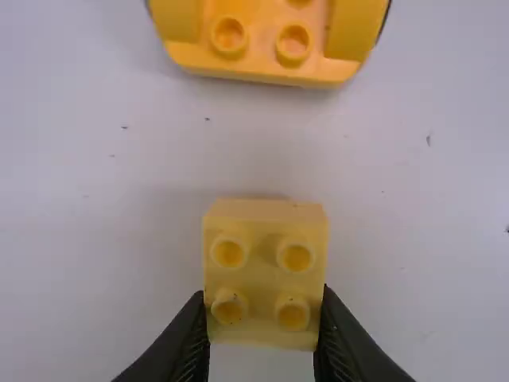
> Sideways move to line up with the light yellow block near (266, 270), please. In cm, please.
0.1 cm right.
